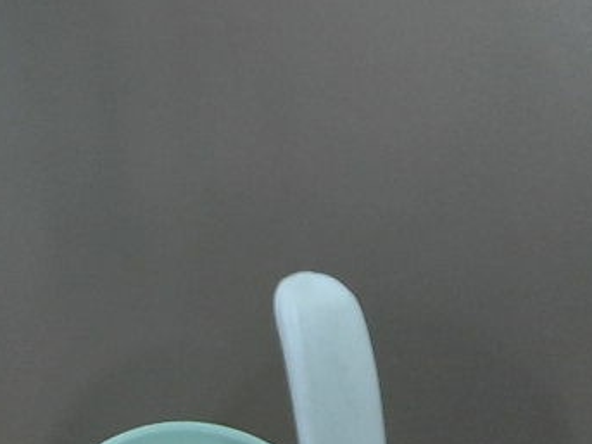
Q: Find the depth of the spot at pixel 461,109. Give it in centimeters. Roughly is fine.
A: 32 cm
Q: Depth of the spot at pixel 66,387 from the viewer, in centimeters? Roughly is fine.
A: 35 cm
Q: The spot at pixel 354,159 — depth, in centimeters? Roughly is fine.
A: 33 cm
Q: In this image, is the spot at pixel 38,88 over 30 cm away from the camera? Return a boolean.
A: true
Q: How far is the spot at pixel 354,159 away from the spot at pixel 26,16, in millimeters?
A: 189 mm
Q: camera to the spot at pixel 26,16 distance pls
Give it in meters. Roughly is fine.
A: 0.39 m
